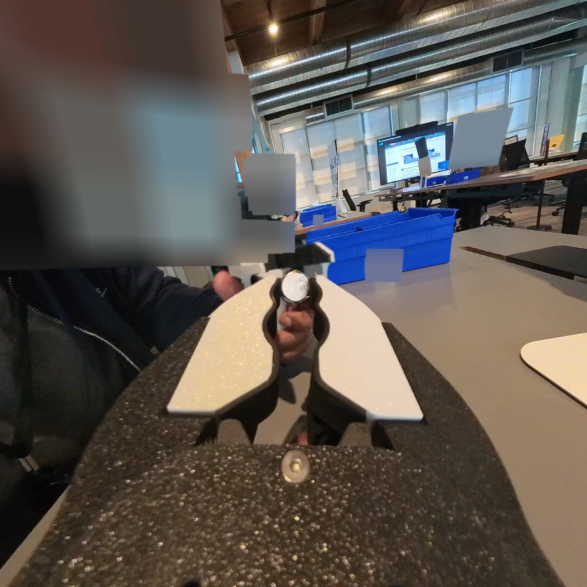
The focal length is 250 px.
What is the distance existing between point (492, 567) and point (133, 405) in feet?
0.257

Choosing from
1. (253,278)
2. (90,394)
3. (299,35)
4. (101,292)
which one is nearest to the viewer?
(253,278)

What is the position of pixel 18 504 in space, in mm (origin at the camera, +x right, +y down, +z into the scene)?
(-207, 159, 185)

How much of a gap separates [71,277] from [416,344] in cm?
40.2

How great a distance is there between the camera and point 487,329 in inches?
10.94

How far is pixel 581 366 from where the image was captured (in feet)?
0.663

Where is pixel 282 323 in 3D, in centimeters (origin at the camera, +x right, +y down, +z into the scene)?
(-1.0, 2.9, 24.5)

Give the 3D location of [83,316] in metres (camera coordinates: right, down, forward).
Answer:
(-0.241, 0.026, 0.283)

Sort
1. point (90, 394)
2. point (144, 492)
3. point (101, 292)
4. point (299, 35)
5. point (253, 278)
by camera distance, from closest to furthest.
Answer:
1. point (144, 492)
2. point (253, 278)
3. point (90, 394)
4. point (101, 292)
5. point (299, 35)

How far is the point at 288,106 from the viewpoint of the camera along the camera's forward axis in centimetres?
471.8

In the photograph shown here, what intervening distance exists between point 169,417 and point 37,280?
29.2cm

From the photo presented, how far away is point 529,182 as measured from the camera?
6.174 ft

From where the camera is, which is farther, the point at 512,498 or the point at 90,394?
the point at 90,394

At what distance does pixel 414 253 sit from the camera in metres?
0.484

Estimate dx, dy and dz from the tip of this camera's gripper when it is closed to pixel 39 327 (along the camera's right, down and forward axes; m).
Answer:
(-0.243, 0.041, 0.091)

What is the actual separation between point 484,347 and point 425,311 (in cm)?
9.6

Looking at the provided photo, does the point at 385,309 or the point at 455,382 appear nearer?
the point at 455,382

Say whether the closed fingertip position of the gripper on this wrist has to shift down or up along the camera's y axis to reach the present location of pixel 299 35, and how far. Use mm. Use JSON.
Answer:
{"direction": "up", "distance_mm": 3936}

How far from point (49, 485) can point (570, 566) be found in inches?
13.55

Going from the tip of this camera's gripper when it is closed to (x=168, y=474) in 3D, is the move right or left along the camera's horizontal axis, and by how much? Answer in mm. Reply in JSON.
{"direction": "left", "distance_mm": 25}

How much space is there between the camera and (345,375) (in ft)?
0.242

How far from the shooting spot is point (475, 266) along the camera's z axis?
1.501 feet

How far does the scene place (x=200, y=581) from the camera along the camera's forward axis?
0.037 m

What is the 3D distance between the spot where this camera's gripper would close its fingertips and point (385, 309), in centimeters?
27.1

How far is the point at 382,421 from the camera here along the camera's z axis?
0.206ft

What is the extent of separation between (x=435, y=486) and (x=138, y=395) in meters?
0.072

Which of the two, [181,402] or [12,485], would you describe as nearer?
[181,402]
